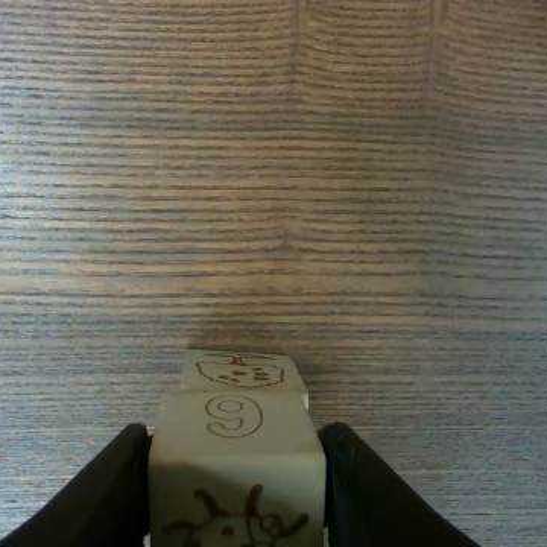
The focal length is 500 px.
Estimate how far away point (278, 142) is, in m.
0.13
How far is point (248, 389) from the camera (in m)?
0.11
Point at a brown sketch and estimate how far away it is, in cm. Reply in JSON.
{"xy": [248, 523], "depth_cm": 8.3}
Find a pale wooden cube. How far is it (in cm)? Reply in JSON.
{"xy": [234, 455], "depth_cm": 8.2}
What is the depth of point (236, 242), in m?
0.14
